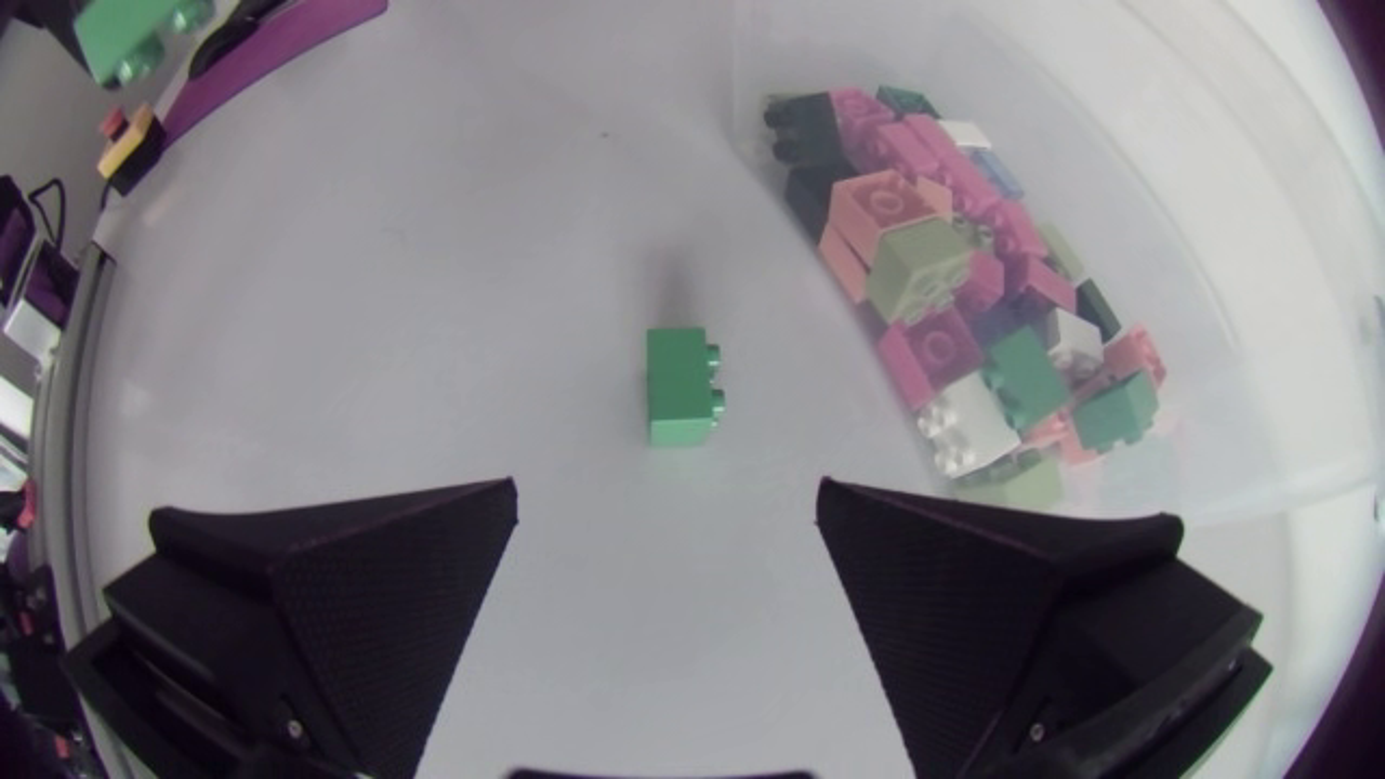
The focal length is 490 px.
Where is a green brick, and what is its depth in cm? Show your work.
Pixel: (684, 399)
Edge pixels: (648, 387), (710, 387)
Apparent size = 710 - 648 = 62 px
Actual size ~ 1.9 cm
Depth = focal length * actual size / apparent size = 490 * 1.9 / 62 = 15.0 cm
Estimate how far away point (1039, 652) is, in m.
0.040
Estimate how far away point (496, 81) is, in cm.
26.5
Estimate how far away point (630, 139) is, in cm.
24.1
